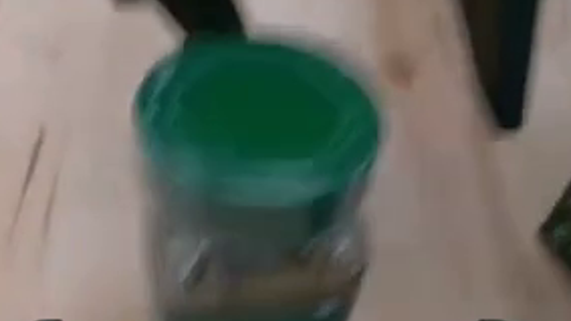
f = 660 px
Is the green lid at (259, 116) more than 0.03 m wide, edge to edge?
Yes.
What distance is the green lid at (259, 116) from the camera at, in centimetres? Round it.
Roughly 12 cm.
